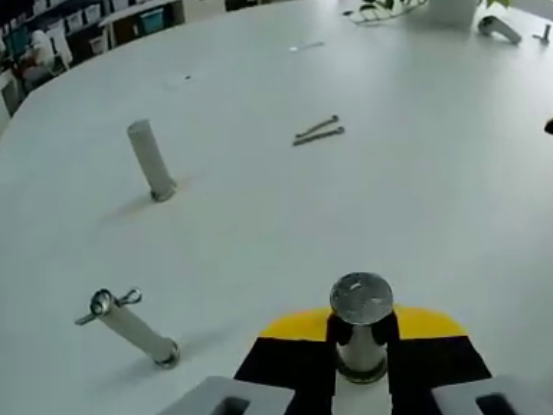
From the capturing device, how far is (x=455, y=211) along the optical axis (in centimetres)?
19.4

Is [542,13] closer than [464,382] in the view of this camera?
No

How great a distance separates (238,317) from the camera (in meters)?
0.170

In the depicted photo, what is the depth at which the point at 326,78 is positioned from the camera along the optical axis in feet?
1.242

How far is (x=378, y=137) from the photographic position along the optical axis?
0.269 metres

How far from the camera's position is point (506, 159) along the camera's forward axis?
222mm

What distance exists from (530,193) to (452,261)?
0.110 metres

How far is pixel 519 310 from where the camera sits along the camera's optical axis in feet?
0.434

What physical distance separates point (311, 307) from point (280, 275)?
29 mm

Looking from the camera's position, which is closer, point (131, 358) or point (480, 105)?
point (131, 358)

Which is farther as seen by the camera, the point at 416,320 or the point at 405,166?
the point at 405,166

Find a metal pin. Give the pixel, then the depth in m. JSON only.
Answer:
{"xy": [363, 306], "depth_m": 0.090}

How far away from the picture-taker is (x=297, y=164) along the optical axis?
0.841 ft

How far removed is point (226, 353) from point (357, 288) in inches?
3.89

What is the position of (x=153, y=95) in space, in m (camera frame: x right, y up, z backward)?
(-0.196, 0.159, -0.420)

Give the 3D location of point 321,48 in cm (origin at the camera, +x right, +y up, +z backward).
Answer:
(6.8, 27.6, -47.9)

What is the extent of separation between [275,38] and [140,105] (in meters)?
0.317

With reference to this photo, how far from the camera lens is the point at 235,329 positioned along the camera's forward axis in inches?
6.49
